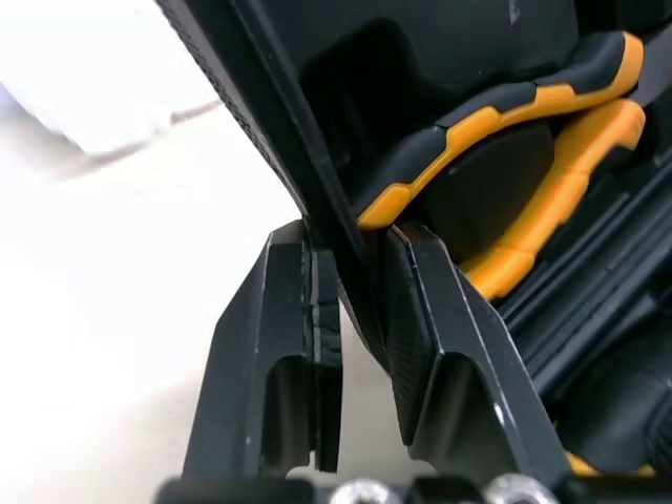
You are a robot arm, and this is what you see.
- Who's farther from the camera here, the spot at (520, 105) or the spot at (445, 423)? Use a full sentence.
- Out of the spot at (520, 105) and the spot at (445, 423), the one further from the camera is the spot at (520, 105).
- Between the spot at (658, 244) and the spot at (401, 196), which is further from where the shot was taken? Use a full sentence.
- Out of the spot at (401, 196) and the spot at (658, 244), the one further from the camera is the spot at (658, 244).
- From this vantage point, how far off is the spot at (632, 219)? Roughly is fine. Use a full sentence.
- The z-distance from the camera to the spot at (632, 219) is 11 centimeters.
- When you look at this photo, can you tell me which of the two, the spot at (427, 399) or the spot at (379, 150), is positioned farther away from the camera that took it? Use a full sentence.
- Checking the spot at (427, 399) against the spot at (379, 150), the farther from the camera turns out to be the spot at (379, 150).
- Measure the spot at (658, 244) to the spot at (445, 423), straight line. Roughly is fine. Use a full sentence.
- distance from the spot at (658, 244) to the spot at (445, 423) is roughly 9 centimeters
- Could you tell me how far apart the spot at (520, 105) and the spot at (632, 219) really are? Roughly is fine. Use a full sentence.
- A string stretched from the spot at (520, 105) to the spot at (632, 219) would measure 6 centimeters.
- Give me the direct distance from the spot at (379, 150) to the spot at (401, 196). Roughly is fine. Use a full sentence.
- The segment joining the spot at (379, 150) and the spot at (401, 196) has a length of 1 centimeter.
